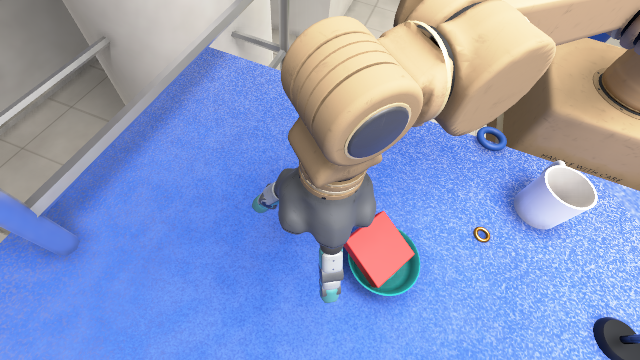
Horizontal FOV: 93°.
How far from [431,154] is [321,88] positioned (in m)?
0.56

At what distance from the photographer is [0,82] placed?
141.9 centimetres

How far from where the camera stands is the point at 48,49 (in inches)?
61.46

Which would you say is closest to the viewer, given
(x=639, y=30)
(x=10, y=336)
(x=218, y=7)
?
(x=639, y=30)

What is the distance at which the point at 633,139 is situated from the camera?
61.9 centimetres

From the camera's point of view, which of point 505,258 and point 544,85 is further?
point 544,85

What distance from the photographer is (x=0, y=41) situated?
1366mm

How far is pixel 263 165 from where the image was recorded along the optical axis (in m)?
0.61

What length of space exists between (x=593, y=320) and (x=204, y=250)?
0.66 m

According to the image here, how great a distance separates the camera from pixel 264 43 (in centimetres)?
108.7

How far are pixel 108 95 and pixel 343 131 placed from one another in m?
1.98

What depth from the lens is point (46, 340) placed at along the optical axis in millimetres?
429

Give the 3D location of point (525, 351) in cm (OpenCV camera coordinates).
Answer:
(32.1, 26.8, 47.8)

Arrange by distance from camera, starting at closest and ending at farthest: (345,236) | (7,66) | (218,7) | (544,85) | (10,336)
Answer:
(345,236) < (10,336) < (544,85) < (218,7) < (7,66)

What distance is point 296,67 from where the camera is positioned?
0.606ft

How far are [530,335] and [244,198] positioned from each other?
531 millimetres

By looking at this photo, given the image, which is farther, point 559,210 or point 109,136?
point 559,210

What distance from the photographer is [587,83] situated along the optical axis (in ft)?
2.24

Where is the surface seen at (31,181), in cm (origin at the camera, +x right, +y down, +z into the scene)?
(-130.4, 0.7, 138.3)

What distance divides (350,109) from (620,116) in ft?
2.55

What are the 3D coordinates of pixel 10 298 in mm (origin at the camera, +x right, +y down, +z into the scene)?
(-457, 175, 451)

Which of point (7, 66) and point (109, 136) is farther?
point (7, 66)

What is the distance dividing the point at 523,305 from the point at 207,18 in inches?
44.92
